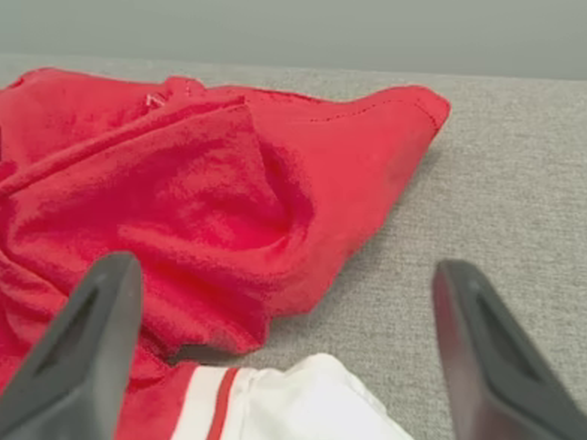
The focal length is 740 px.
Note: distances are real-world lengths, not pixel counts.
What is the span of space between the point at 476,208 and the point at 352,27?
34.6cm

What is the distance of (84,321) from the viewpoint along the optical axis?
93 millimetres

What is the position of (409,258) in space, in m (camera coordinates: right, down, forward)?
(0.043, 0.014, 0.275)

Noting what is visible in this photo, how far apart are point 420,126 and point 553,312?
0.088 metres

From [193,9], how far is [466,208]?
1.314 ft

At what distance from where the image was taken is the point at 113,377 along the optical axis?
9.1cm

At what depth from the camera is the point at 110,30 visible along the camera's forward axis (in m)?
0.654

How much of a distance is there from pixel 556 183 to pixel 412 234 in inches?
2.94

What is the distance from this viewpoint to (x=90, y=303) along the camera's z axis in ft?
0.315

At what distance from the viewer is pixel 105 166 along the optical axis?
0.226 meters

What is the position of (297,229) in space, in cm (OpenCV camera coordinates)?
(0.1, 0.3, 24.1)

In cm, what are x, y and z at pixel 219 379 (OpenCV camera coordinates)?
(-2.1, 4.4, 20.5)

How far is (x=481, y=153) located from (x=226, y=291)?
6.18 inches

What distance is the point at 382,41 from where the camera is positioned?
61.0 cm

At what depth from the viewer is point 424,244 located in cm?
28.1

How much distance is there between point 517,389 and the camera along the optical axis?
8.5 centimetres

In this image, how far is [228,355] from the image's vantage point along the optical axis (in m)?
0.236
